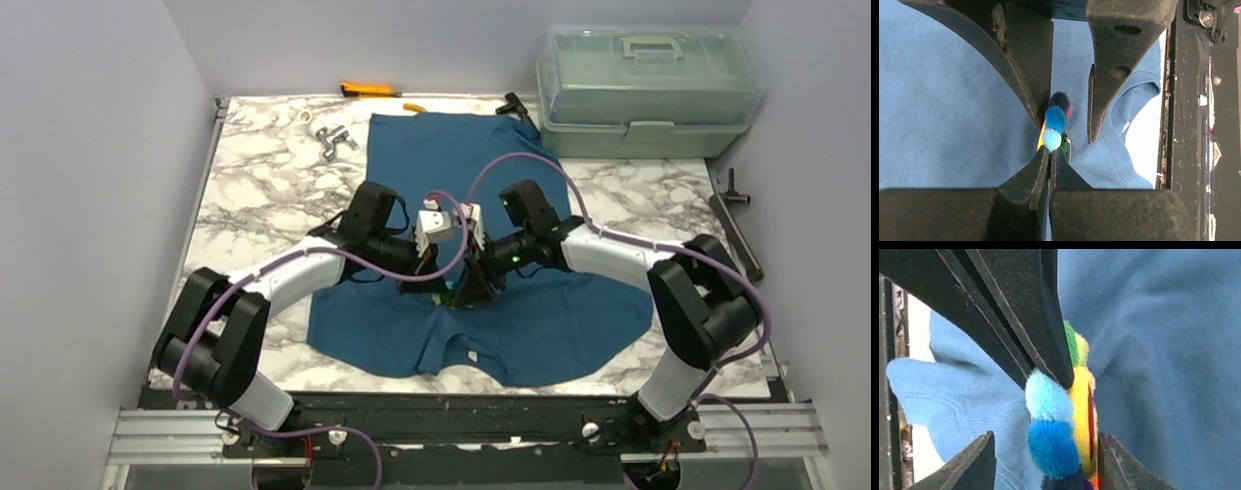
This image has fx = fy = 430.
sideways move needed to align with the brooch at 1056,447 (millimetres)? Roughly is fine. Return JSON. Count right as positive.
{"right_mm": 4}
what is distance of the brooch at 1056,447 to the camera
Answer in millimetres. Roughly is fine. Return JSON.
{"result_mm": 118}
